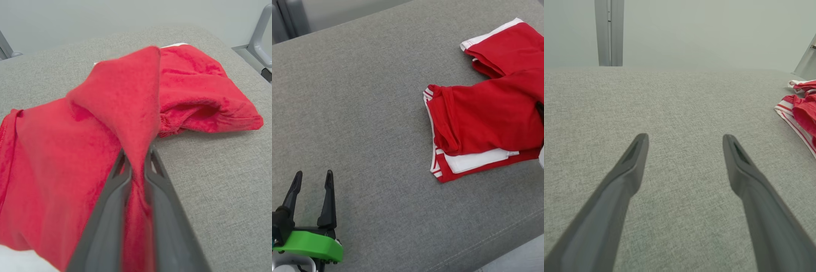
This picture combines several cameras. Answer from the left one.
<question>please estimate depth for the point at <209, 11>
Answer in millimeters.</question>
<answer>approximately 663 millimeters</answer>
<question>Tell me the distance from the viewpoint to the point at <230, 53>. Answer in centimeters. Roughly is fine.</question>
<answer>approximately 32 centimeters</answer>
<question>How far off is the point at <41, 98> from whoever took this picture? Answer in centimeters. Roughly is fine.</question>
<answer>approximately 26 centimeters</answer>
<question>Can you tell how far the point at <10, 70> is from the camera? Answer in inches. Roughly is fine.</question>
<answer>approximately 12 inches</answer>
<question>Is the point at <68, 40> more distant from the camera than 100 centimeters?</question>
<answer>nope</answer>
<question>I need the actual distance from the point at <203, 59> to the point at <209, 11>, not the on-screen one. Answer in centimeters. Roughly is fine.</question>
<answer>approximately 56 centimeters</answer>
